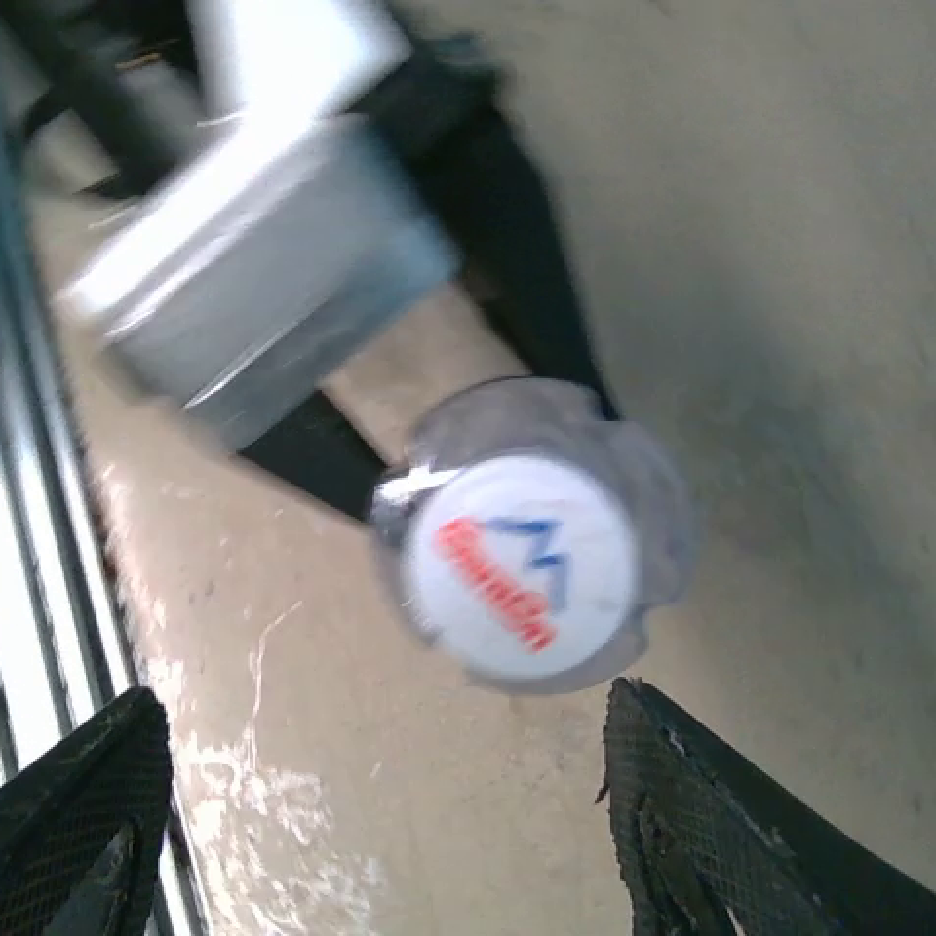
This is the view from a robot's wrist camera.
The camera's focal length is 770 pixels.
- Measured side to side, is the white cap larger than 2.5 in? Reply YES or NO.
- NO
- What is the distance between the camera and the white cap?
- Roughly 4.1 in
